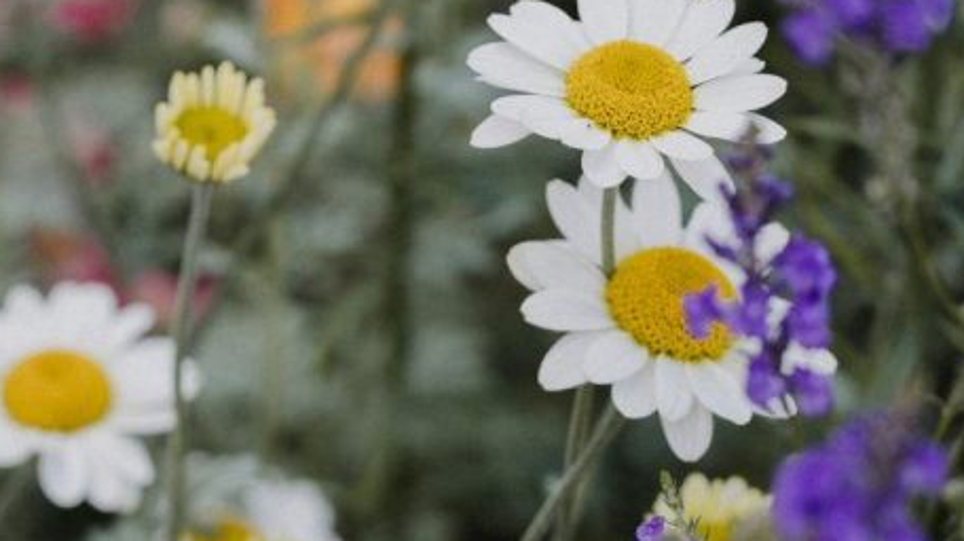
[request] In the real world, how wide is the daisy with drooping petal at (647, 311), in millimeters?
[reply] 38 millimeters
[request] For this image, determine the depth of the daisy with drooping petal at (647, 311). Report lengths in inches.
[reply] 16.0 inches
